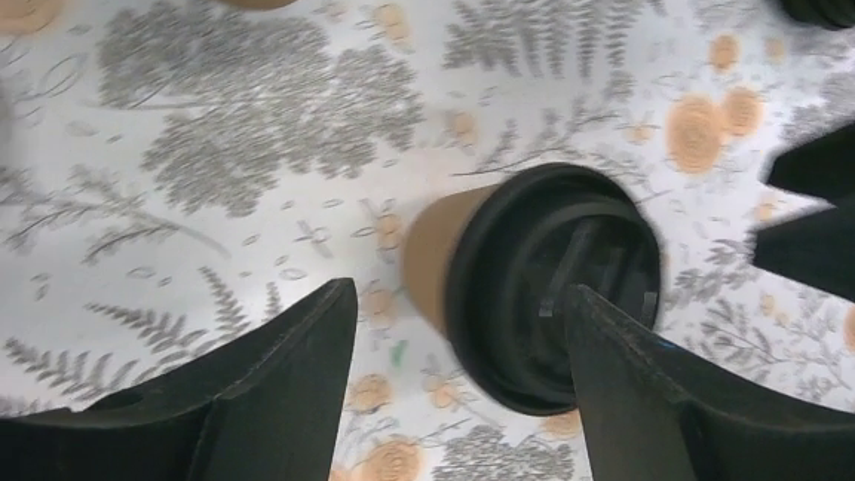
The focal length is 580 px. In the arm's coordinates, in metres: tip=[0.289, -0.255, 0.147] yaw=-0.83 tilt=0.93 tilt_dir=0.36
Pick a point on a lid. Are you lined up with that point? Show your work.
Lid: pixel (558, 227)
Spot straight below the gripper: (335, 257)
Gap right in the picture ≈ 0.044 m
Gap up in the picture ≈ 0.017 m
Picture right, in the arm's axes = (cos(yaw), sin(yaw)) = (cos(-0.83), sin(-0.83)) = (0.675, -0.738)
Picture up, in the arm's axes = (-sin(yaw), cos(yaw)) = (0.738, 0.675)
Move = gap right × picture right + gap up × picture up = 0.044 × (0.675, -0.738) + 0.017 × (0.738, 0.675) = (0.042, -0.021) m
New position = tip + move = (0.289, -0.255) + (0.042, -0.021) = (0.331, -0.276) m
Length of the move = √(0.042² + (-0.021)²) = 0.047 m
Lined up (within 0.02 m)? 0.047 ≥ 0.02, so no
